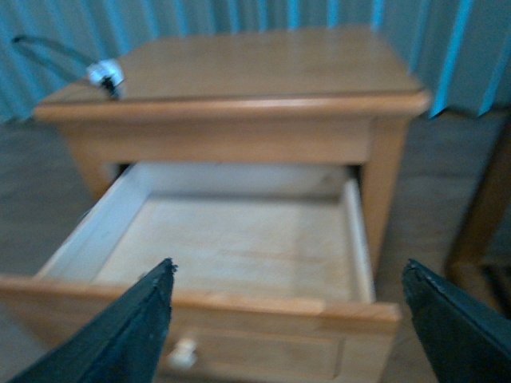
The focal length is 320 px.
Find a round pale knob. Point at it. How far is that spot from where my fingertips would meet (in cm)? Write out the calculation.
Where the fingertips would meet: at (280, 266), depth ≈ 10.0 cm
Round pale knob: at (183, 353), depth ≈ 29.3 cm
Ahead = object depth − fingertip depth = 29.3 − 10.0 = 19.3 cm
Right of the fingertips ≈ -7.5 cm
Down from the fingertips ≈ 12.4 cm
Distance = √(ahead² + right² + down²) = √(19.3² + (-7.5)² + 12.4²) = 24.1 cm
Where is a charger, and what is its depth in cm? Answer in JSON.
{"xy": [102, 74], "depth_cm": 40.9}
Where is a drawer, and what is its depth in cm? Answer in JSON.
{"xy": [239, 239], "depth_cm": 45.9}
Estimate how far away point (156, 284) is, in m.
0.09
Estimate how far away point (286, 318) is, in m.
0.25
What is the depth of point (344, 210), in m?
0.44
